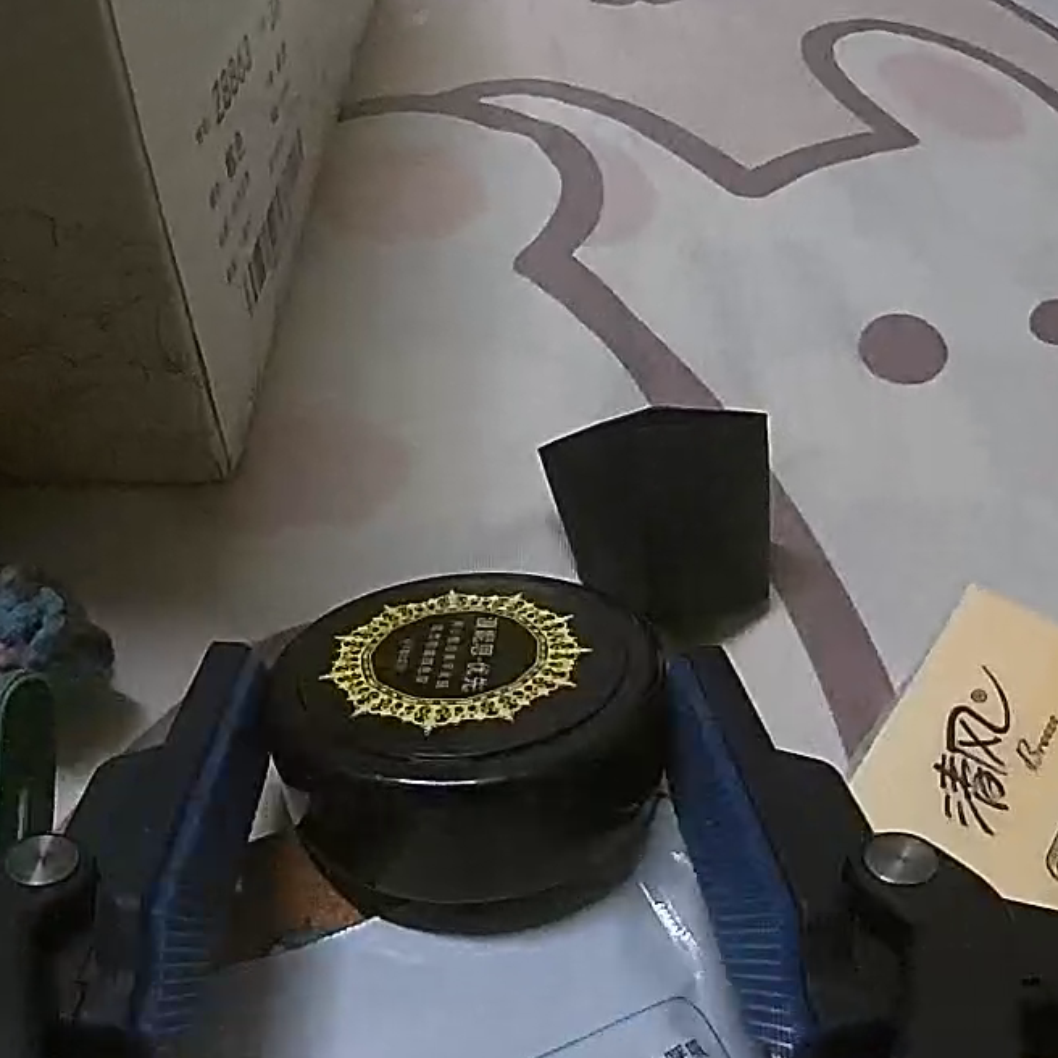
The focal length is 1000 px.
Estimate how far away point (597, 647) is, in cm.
11.6
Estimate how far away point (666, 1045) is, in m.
0.09
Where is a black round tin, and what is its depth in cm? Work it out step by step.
Pixel: (465, 731)
Opposite edges: (273, 753), (665, 753)
Size in pixels = 665 − 273 = 392 px
Actual size ≈ 4.4 cm
Depth = focal length × actual size / size in pixels = 1000 × 4.4 / 392 = 11.2 cm
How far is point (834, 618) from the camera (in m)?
0.14
